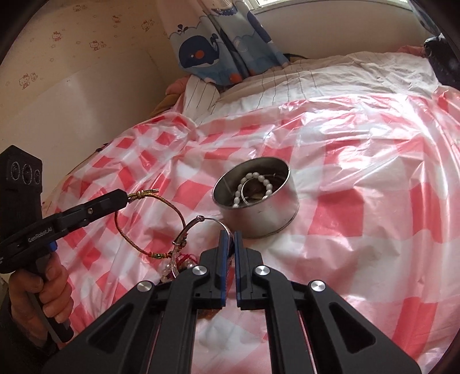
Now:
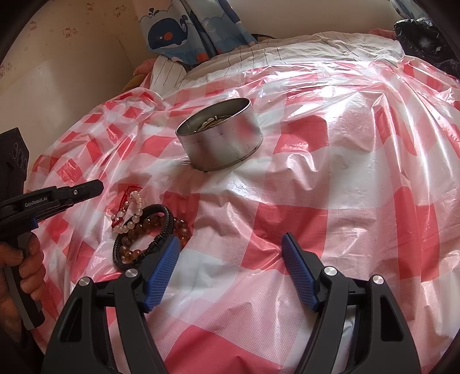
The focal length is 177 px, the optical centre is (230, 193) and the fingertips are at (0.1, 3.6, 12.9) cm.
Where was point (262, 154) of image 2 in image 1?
[297, 230]
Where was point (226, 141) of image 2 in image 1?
[264, 217]
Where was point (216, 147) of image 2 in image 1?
[254, 222]
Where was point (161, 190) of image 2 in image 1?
[198, 251]
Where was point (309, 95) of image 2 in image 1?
[348, 152]
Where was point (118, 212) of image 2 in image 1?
[154, 261]
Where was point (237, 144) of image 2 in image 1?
[274, 219]
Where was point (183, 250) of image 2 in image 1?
[216, 316]
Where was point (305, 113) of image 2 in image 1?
[344, 181]
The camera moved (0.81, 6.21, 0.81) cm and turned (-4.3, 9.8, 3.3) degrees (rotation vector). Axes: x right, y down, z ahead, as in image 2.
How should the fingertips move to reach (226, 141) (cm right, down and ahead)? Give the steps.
In image 1: (264, 217)
Lens distortion: small
Corrected for the turn = (264, 217) rotated by (4.3, -9.8, -3.3) degrees = (234, 202)
Parallax in y = 202 - 141 = 61 px
Pixels from centre = 202 - 193 = 9 px
Depth = (focal length * move down - pixels from centre * move ahead) / parallax = (177 * 6.21 - 9 * 0.81) / 61 = (1099.17 - 7.29) / 61 = 1091.88 / 61 = 17.9 cm
Right of the camera = (x - centre x) * depth / focal length = (226 - 230) * 17.9 / 177 = -0.4 cm
Down from the camera = (y - centre y) * depth / focal length = (141 - 193) * 17.9 / 177 = -5.3 cm
Offset = (right, down, depth) - fingertips = (-0.4, -5.3, 17.9) - (0.1, 3.6, 12.9) = (-0.5, -8.9, 5.0) cm
Would the fingertips close on that exact spot? no
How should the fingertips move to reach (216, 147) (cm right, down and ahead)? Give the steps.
In image 1: (254, 222)
Lens distortion: small
Corrected for the turn = (254, 222) rotated by (4.3, -9.8, -3.3) degrees = (225, 208)
Parallax in y = 208 - 147 = 61 px
Pixels from centre = 208 - 193 = 15 px
Depth = (focal length * move down - pixels from centre * move ahead) / parallax = (177 * 6.21 - 15 * 0.81) / 61 = (1099.17 - 12.15) / 61 = 1087.02 / 61 = 17.8 cm
Right of the camera = (x - centre x) * depth / focal length = (216 - 230) * 17.8 / 177 = -1.4 cm
Down from the camera = (y - centre y) * depth / focal length = (147 - 193) * 17.8 / 177 = -4.6 cm
Offset = (right, down, depth) - fingertips = (-1.4, -4.6, 17.8) - (0.1, 3.6, 12.9) = (-1.5, -8.2, 4.9) cm
Would the fingertips close on that exact spot? no
